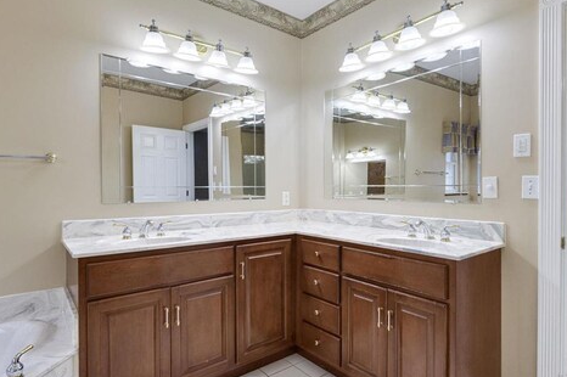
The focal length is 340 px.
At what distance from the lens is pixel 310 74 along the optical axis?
299cm

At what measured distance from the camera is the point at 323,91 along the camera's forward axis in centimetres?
287

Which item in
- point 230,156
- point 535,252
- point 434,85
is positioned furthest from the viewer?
point 230,156

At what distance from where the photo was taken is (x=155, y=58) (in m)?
2.27

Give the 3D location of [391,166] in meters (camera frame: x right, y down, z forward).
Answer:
(0.78, -0.16, 2.43)

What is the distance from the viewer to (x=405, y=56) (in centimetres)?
226

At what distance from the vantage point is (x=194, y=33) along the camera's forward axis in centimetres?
244

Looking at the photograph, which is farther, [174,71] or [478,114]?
[174,71]

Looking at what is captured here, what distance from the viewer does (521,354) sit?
1.71 metres

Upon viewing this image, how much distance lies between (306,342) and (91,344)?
4.22ft

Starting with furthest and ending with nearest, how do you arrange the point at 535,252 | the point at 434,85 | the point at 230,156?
the point at 230,156, the point at 434,85, the point at 535,252

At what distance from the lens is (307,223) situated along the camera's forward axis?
2.79 m

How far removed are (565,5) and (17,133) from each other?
283 cm

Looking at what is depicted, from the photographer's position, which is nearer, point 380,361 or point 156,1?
point 380,361

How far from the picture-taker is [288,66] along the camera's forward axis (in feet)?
9.84

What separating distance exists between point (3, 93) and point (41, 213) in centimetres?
66

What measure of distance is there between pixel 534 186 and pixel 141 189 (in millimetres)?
2251

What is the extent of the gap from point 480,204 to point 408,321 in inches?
31.1

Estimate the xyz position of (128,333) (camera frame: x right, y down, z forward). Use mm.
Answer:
(-769, 722, 1662)

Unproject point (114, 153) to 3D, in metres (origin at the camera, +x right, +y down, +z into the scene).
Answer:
(-1.05, -0.22, 2.11)

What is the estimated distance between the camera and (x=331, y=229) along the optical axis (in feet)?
7.78

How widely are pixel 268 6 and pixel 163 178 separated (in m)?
1.65

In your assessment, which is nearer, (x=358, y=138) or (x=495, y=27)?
(x=495, y=27)
